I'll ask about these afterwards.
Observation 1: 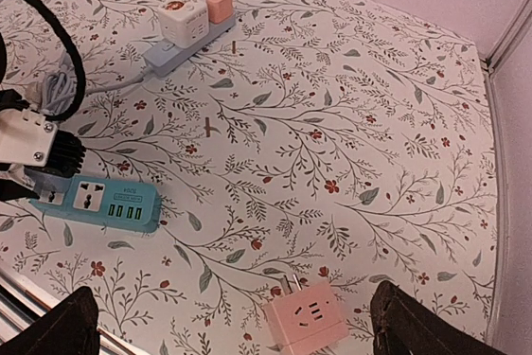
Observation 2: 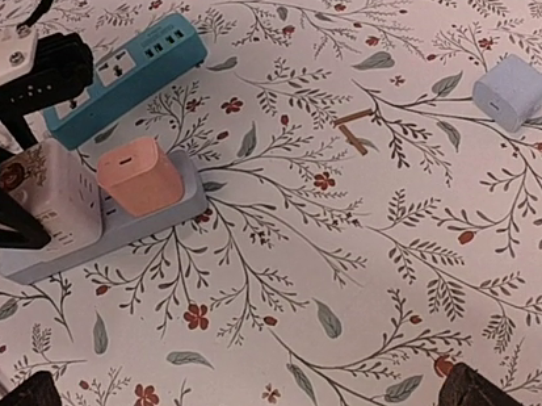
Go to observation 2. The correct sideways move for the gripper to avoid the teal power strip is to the right.
